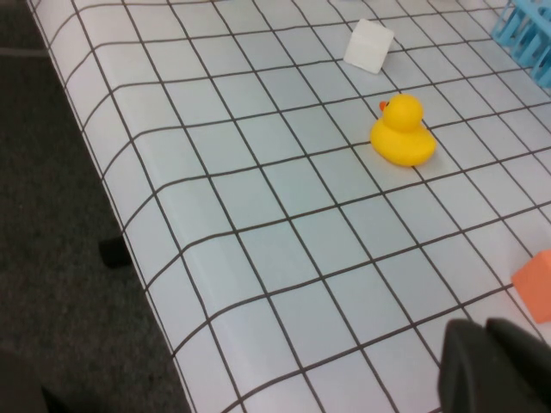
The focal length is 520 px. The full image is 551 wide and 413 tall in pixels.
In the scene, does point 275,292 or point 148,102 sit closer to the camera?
point 275,292

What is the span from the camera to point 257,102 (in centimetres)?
41.4

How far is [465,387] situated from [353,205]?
0.282m

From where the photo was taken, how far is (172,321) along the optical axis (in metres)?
0.317

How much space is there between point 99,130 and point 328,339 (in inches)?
8.85

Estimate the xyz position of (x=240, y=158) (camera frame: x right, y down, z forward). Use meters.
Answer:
(-0.020, -0.039, 0.375)

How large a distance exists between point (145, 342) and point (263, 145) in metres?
0.865

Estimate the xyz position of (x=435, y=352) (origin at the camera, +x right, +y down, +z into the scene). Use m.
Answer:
(0.100, 0.085, 0.316)

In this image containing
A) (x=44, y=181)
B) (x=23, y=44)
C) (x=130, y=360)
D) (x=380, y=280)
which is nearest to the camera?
(x=380, y=280)

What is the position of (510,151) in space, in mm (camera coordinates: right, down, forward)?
(204, -52, 445)

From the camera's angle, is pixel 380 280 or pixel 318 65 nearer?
pixel 380 280

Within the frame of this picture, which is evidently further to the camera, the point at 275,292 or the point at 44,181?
the point at 44,181

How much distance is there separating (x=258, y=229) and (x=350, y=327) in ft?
0.280

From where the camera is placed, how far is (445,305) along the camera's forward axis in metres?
0.337

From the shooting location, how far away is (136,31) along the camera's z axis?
431mm

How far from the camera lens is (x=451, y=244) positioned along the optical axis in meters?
0.369

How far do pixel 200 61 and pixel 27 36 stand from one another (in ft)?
4.654

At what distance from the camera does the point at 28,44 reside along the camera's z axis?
158.3 cm

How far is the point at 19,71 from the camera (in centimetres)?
151.5

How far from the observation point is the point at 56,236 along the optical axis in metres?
1.246

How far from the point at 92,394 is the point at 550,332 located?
94.0cm

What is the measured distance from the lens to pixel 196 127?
383mm

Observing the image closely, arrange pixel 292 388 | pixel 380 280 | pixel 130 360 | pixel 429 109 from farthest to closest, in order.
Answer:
pixel 130 360, pixel 429 109, pixel 380 280, pixel 292 388
